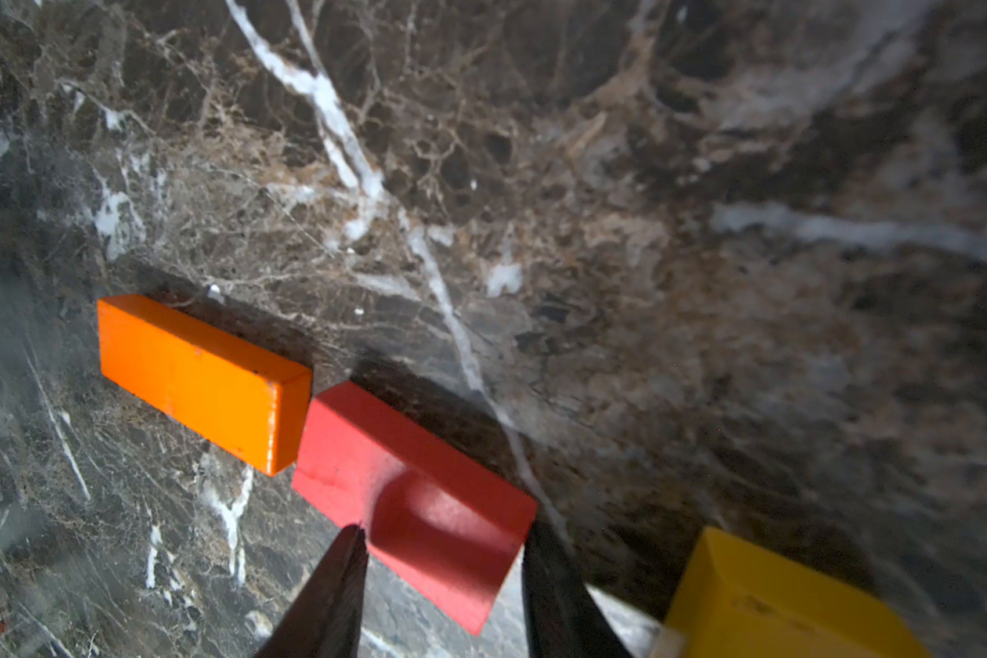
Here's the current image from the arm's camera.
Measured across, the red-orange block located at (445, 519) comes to 3 centimeters.
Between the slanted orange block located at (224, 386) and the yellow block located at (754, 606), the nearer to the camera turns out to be the yellow block.
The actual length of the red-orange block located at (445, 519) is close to 6 centimeters.
